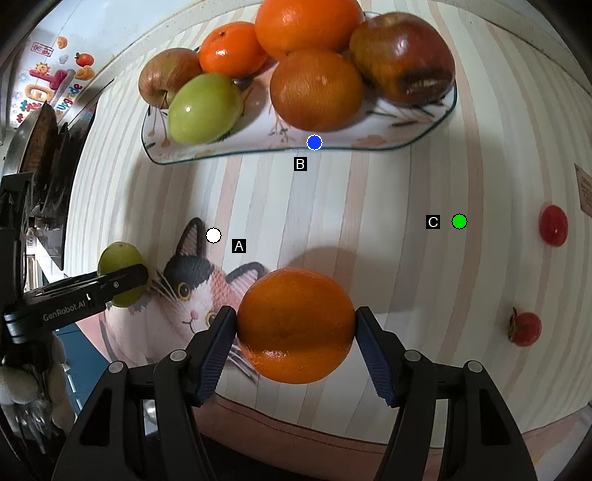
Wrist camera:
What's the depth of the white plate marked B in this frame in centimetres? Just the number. 12.6
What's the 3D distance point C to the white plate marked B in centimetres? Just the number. 10.6
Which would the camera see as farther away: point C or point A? point A
